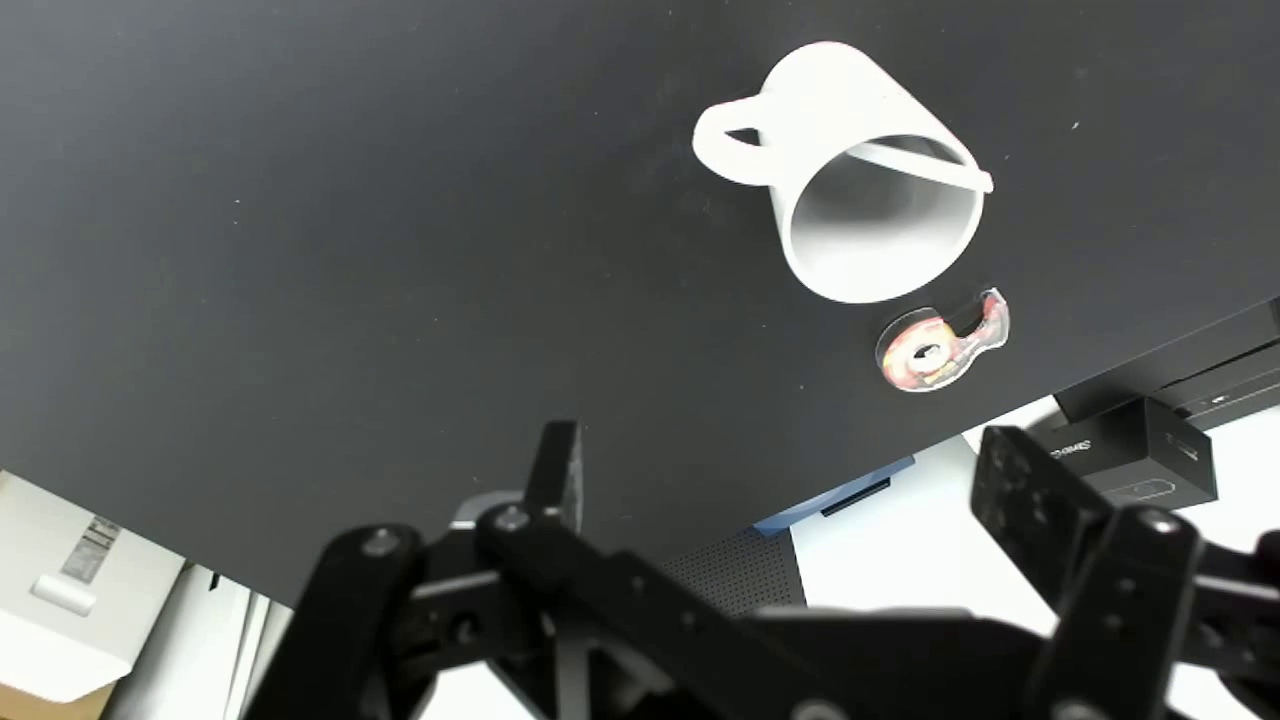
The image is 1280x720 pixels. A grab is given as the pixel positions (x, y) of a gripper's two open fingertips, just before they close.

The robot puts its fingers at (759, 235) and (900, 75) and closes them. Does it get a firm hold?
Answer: Yes

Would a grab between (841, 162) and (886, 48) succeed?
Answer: Yes

